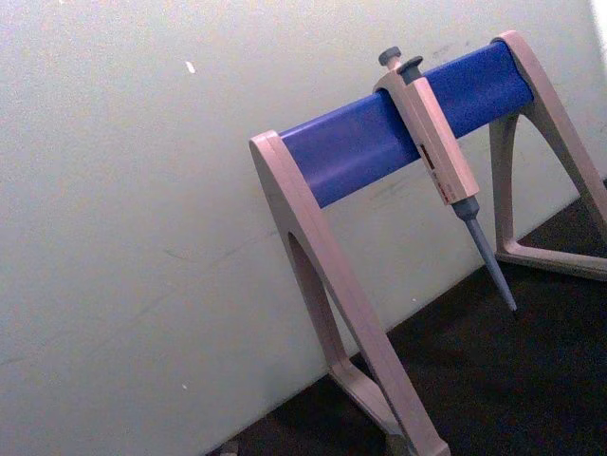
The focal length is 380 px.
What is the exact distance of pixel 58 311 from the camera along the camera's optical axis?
336 mm

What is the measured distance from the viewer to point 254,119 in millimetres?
370

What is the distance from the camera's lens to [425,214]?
443 millimetres

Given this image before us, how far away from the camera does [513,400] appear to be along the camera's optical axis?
231mm

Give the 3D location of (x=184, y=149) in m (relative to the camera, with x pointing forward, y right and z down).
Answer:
(0.352, -0.114, -0.069)

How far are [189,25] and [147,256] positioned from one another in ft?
0.710

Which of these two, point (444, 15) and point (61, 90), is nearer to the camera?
point (61, 90)

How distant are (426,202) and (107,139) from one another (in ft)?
1.120

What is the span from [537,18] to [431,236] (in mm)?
304

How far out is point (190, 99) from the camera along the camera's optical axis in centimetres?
34.5

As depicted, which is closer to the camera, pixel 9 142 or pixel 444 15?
pixel 9 142

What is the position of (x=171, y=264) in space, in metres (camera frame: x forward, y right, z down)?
(0.363, -0.130, 0.041)

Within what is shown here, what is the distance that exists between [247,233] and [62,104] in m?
0.196

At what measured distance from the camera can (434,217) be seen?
0.448m

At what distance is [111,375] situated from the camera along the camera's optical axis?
359mm

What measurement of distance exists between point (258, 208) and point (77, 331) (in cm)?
20.4

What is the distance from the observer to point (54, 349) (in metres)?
0.339

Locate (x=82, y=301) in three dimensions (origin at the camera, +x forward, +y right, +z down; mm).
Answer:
(341, -205, 73)

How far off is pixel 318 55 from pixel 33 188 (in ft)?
0.951

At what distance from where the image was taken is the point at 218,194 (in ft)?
1.209
